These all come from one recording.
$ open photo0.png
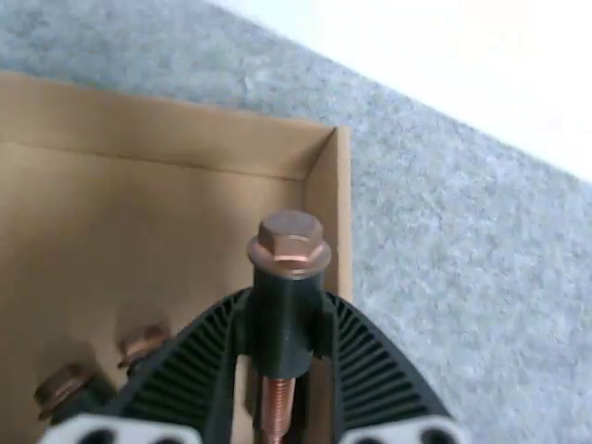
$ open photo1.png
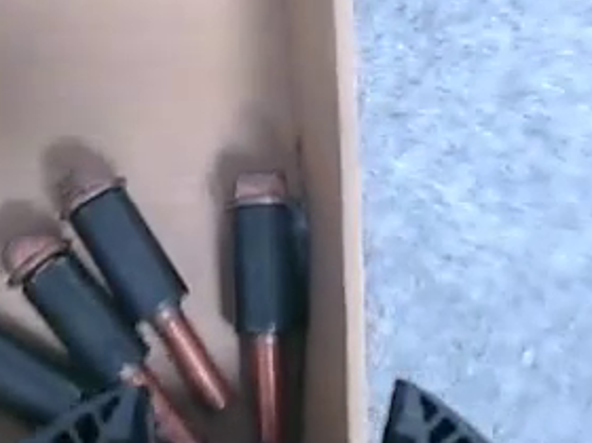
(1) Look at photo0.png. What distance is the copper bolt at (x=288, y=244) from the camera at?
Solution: 10 centimeters.
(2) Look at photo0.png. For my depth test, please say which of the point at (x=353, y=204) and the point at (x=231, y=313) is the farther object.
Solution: The point at (x=353, y=204).
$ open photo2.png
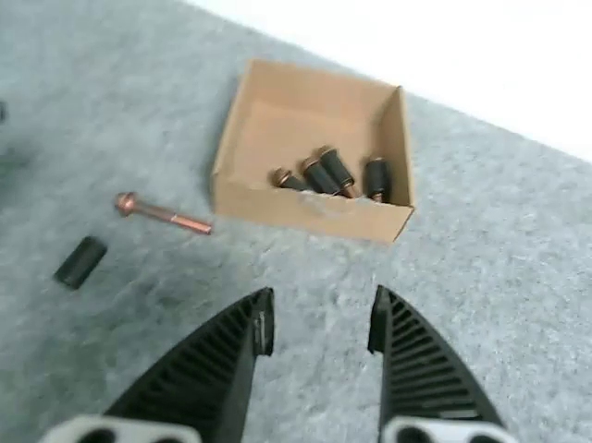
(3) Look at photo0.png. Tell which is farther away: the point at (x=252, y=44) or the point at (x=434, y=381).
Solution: The point at (x=252, y=44).
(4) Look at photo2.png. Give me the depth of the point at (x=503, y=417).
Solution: 27 centimeters.
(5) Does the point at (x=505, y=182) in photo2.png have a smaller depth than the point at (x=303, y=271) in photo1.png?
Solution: No.
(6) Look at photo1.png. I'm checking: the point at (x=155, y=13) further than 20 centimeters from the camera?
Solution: Yes.
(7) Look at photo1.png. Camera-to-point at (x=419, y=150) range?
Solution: 29 centimeters.
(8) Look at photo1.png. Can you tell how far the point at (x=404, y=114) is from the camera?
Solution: 29 centimeters.
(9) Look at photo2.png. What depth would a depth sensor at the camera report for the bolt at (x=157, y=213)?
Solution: 31 centimeters.
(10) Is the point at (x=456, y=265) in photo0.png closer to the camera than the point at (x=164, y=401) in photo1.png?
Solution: Yes.
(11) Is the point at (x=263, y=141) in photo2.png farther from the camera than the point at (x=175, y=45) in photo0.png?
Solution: Yes.
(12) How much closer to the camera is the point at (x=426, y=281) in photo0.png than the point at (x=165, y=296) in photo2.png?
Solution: 7 centimeters.
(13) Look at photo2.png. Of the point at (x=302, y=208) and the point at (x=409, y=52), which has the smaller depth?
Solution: The point at (x=302, y=208).
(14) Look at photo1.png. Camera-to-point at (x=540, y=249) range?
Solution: 29 centimeters.
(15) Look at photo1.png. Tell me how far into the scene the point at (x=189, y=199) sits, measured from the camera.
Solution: 27 centimeters.
